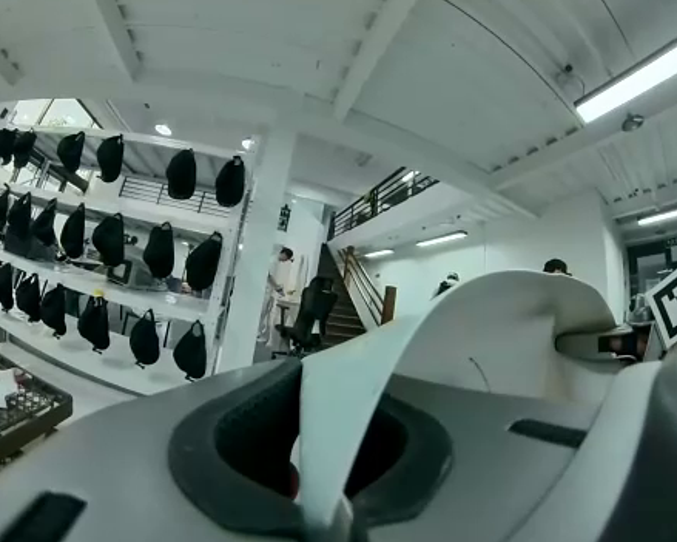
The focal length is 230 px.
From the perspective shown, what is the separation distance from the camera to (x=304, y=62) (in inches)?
53.57

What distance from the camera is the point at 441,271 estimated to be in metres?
4.682

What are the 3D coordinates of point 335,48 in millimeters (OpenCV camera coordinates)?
(49, -1545, 1235)

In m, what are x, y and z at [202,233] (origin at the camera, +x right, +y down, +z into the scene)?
(-0.633, -0.169, 0.964)

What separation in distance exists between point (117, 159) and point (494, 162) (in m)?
3.312

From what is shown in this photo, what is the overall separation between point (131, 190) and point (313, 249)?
244.67 inches

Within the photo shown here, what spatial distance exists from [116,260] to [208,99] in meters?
1.516

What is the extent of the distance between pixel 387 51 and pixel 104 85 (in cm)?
243.9

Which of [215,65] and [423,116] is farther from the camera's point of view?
[423,116]

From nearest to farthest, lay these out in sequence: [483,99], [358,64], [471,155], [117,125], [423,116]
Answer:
[358,64] < [483,99] < [423,116] < [471,155] < [117,125]

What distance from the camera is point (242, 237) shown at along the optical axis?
146.8 cm

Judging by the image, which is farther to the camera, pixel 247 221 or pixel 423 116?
pixel 423 116

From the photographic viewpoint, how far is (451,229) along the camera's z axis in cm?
431.3

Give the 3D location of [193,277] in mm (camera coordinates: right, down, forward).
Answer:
(-631, 37, 900)

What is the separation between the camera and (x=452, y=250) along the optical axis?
450.1 cm

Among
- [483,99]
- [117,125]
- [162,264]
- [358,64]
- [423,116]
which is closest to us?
[162,264]

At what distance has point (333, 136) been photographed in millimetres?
1892

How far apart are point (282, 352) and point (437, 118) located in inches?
120.67

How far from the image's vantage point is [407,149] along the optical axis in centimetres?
203.9

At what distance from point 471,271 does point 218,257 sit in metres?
4.242

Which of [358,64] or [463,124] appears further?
[463,124]

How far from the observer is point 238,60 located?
129.0cm

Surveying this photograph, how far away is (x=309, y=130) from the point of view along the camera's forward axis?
71.45 inches
